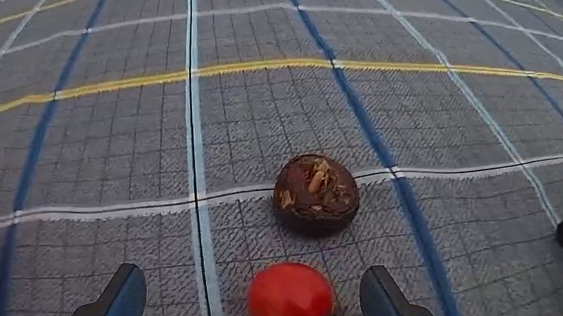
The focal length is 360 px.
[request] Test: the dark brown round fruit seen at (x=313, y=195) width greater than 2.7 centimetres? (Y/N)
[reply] Y
